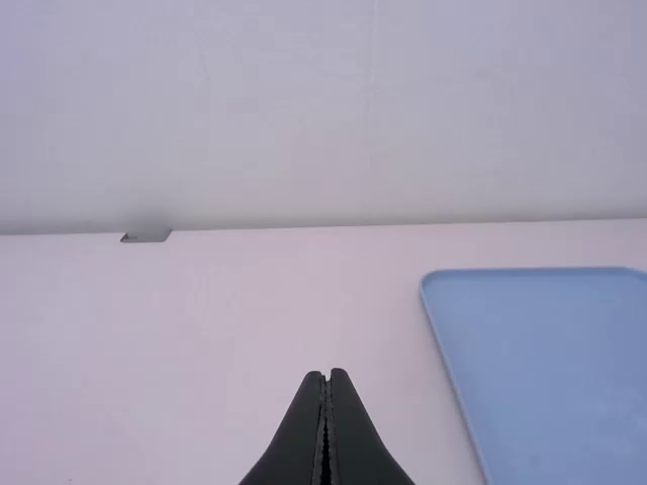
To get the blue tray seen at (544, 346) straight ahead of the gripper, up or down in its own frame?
Down.
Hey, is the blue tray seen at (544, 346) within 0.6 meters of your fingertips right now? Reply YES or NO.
YES.
